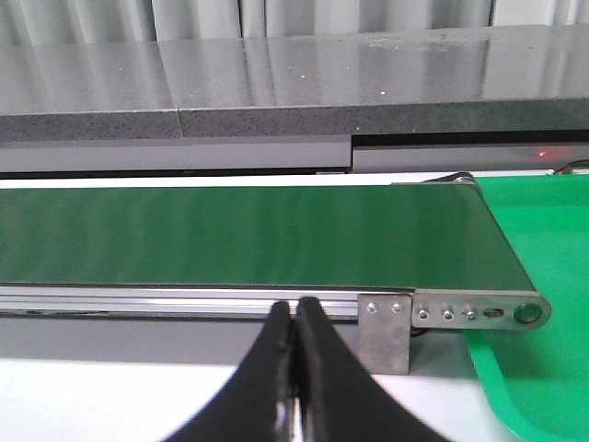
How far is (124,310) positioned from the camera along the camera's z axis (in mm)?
316

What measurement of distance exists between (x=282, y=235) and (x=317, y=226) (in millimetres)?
28

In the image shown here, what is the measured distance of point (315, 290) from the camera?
0.950 ft

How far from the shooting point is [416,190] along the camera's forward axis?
0.40m

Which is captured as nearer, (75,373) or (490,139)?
(75,373)

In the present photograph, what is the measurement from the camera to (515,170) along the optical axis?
58.0 centimetres

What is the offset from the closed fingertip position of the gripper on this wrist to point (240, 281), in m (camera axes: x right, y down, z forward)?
(-0.039, 0.015, 0.185)

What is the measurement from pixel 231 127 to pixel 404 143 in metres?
0.22

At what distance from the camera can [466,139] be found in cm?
57.2

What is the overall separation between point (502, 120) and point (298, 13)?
0.62 m

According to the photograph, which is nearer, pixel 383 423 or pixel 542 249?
pixel 383 423

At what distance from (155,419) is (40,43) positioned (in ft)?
3.52

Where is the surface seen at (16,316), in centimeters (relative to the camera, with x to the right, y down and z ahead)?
(-24.5, 9.1, 39.5)

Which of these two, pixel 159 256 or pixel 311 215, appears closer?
pixel 159 256

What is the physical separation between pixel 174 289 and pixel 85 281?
6.6 cm

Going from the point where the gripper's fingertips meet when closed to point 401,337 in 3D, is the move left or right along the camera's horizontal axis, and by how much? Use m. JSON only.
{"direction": "right", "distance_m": 0.067}

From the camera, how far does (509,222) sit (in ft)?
1.53

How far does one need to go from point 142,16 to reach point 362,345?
1019 mm

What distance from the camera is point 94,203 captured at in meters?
0.42

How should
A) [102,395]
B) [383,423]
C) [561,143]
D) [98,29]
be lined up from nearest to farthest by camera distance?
[383,423], [102,395], [561,143], [98,29]

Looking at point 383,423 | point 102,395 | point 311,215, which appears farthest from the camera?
point 311,215

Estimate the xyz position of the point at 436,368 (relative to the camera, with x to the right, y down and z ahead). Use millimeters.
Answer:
(96, 109, 314)

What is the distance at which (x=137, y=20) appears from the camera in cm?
106.0

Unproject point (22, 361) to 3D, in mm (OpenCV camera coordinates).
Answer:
(-213, 116, 352)

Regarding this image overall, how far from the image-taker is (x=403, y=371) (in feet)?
1.02

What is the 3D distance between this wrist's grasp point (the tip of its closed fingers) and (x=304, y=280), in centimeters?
18.1

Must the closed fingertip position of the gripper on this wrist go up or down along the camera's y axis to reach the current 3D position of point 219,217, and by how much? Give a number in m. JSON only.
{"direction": "up", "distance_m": 0.027}
